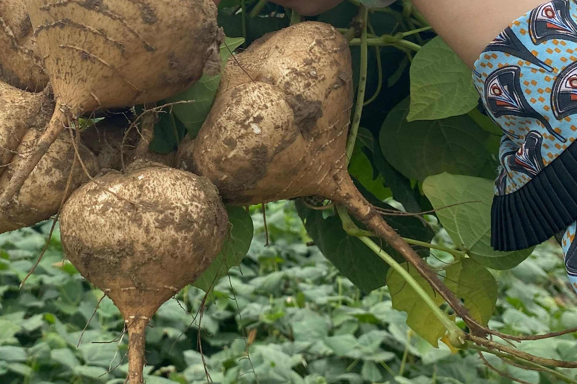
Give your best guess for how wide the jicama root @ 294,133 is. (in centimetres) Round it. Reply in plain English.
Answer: Measured across, the jicama root @ 294,133 comes to 8 cm.
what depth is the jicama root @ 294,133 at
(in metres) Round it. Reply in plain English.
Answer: The depth of the jicama root @ 294,133 is 0.54 m.
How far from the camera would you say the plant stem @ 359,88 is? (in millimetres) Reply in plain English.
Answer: The depth of the plant stem @ 359,88 is 592 mm.
